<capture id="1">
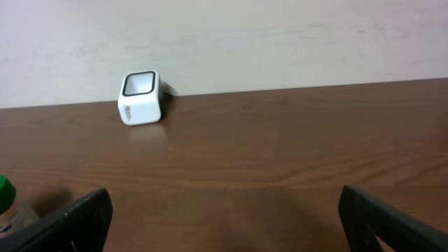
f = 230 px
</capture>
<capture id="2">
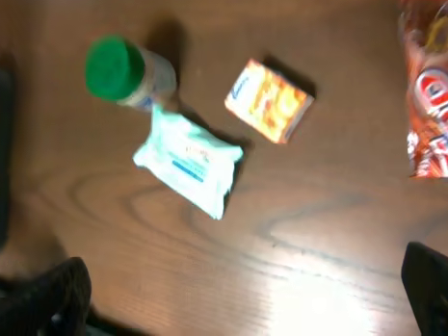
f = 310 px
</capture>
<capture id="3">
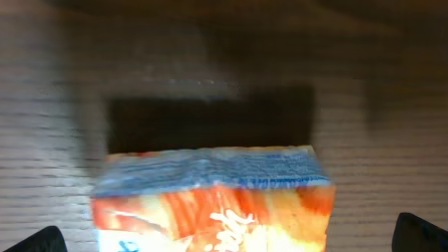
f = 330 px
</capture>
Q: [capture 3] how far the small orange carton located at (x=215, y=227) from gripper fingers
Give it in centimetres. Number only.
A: 0.7
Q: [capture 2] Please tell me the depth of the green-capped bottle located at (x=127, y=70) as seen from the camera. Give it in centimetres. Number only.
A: 29.7
